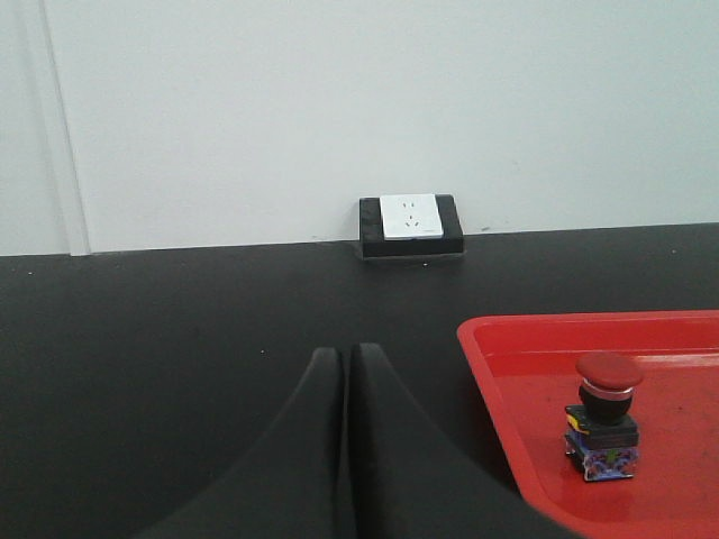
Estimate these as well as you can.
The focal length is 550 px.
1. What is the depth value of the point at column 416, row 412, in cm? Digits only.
9.0
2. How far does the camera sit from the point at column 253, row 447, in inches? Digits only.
3.1
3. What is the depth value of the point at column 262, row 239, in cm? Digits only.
87.6
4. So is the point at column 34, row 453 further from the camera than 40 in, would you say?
No.
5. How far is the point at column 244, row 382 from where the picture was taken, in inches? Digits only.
19.4
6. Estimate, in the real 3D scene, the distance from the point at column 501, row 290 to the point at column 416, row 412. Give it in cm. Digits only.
60.6
